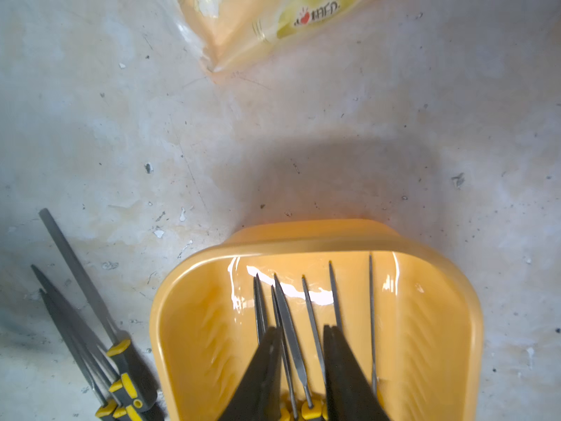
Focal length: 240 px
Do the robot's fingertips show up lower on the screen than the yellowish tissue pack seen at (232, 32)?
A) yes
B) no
A
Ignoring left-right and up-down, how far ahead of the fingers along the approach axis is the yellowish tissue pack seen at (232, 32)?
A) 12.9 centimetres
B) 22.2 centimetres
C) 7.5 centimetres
C
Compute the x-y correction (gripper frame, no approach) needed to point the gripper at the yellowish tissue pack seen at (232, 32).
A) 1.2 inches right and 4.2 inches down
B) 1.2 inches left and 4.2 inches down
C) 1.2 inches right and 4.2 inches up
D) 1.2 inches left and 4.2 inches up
D
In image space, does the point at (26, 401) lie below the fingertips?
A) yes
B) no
A
